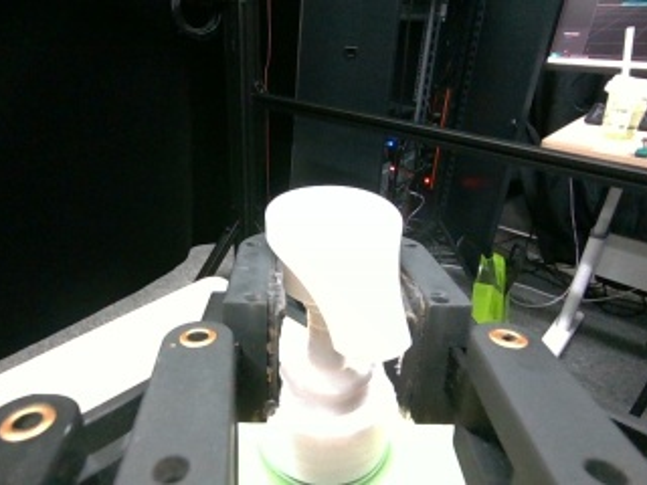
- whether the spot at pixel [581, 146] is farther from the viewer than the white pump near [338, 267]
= Yep.
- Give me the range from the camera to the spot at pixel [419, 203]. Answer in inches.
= 79.5
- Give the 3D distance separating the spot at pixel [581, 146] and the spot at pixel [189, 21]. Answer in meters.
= 1.065
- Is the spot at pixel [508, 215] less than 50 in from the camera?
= Nope.
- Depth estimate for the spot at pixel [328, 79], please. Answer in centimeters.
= 144.9
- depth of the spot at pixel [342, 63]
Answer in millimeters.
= 1397
